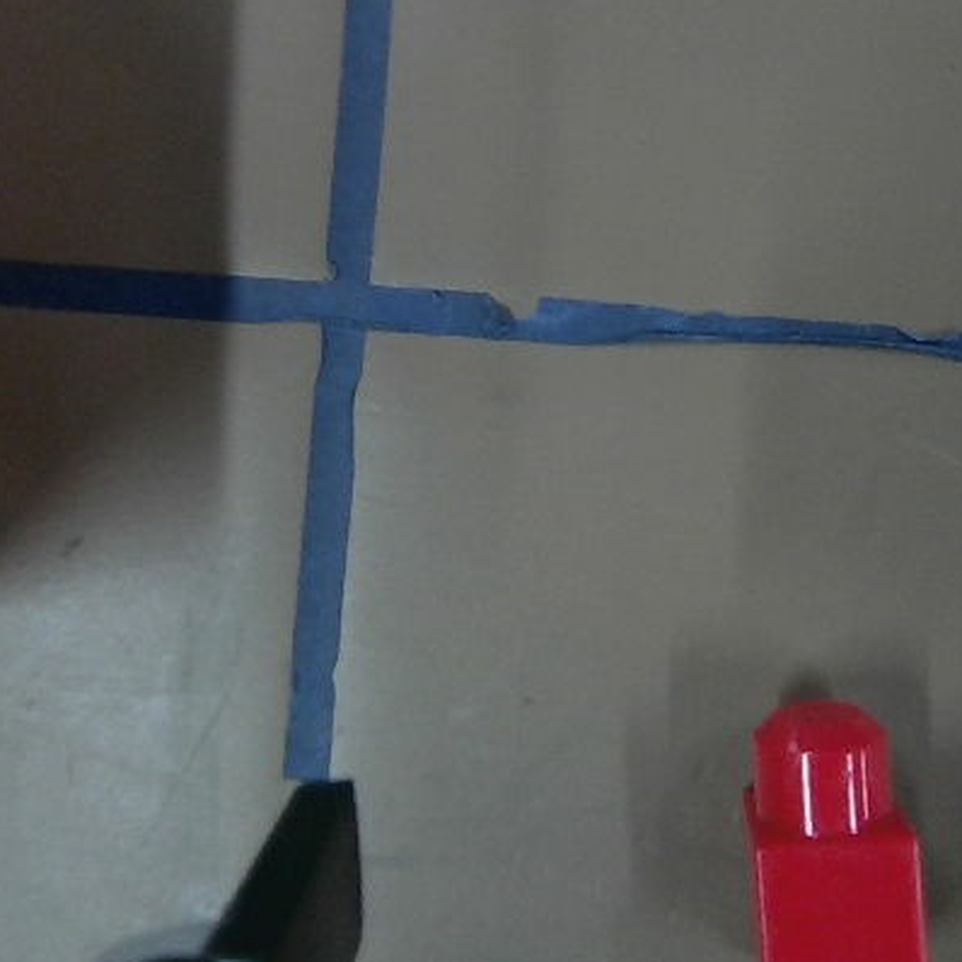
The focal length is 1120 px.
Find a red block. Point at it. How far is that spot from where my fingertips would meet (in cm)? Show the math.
Where the fingertips would meet: pixel (694, 801), depth ≈ 16.0 cm
Red block: pixel (835, 849), depth ≈ 20.9 cm
Ahead = object depth - fingertip depth = 20.9 - 16.0 = 4.9 cm
Right of the fingertips ≈ 3.0 cm
Down from the fingertips ≈ 2.7 cm
Total distance = √(ahead² + right² + down²) = √(4.9² + 3.0² + 2.7²) = 6.3 cm
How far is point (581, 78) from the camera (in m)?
0.239
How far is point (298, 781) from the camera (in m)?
0.246
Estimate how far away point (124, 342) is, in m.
0.245
